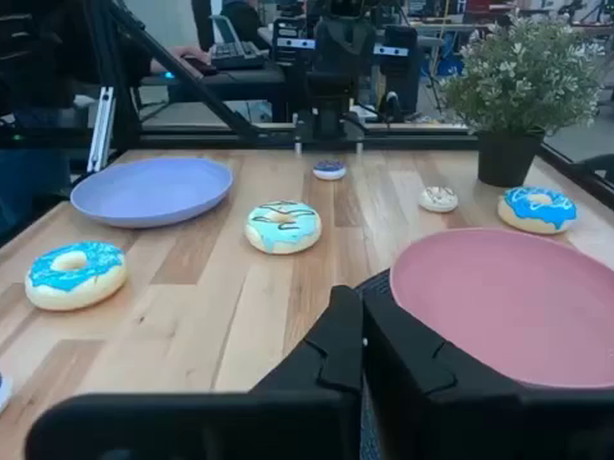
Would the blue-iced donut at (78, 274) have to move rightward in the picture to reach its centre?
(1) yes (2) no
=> 1
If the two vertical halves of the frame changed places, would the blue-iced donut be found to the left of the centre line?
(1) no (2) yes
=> 1
